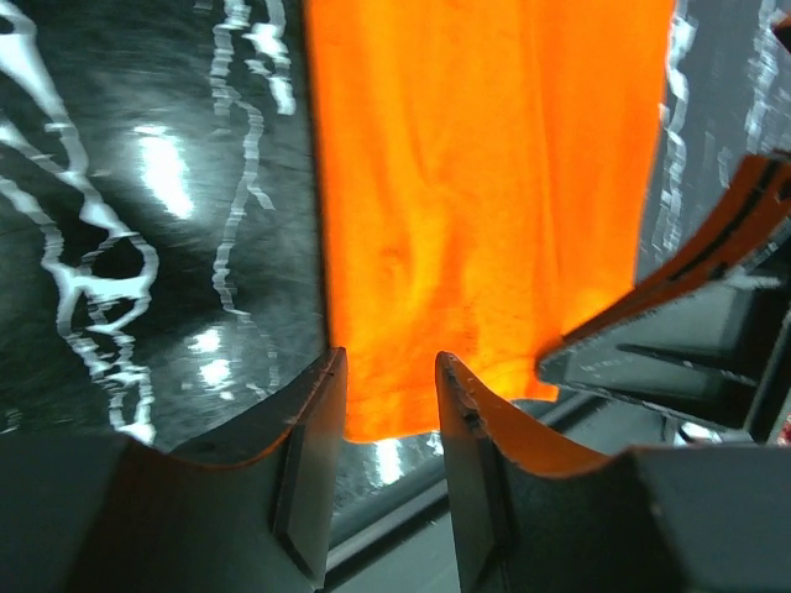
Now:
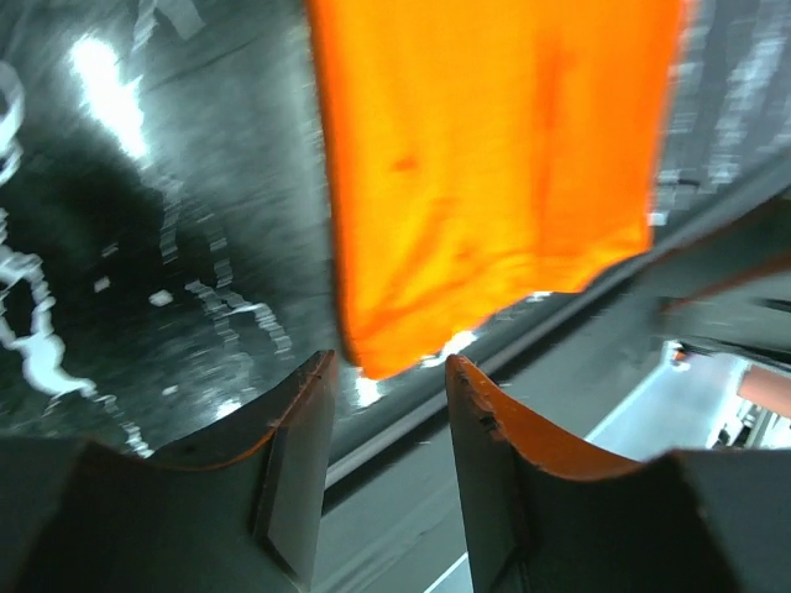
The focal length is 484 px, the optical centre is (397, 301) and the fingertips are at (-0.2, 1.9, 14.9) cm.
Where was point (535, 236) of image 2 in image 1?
[532, 339]
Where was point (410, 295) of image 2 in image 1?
[406, 373]
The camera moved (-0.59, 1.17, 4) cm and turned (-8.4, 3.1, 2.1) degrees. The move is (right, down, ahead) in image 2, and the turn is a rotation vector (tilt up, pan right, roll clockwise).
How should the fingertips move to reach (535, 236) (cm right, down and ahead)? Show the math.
Same point in image 1: (532, 339)
Lens distortion: small
Corrected for the turn = (532, 339) rotated by (8.4, -3.1, -2.1) degrees = (504, 263)
Disparity in x = 504 - 535 = -31 px
Pixels from centre = 504 - 397 = 107 px
Depth = (focal length × move right - pixels from centre × move ahead) / disparity = (484 × (-0.59) - 107 × 4) / (-31) = (-285.56 - 428) / (-31) = -713.56 / (-31) = 23.0 cm
Right of the camera = (x - centre x) × depth / focal length = (535 - 397) × 23.0 / 484 = 6.6 cm
Down from the camera = (y - centre y) × depth / focal length = (236 - 301) × 23.0 / 484 = -3.1 cm
Offset = (right, down, depth) - fingertips = (6.6, -3.1, 23.0) - (-0.2, 1.9, 14.9) = (6.8, -5.0, 8.1) cm
Would closing now pinch that exact spot? no
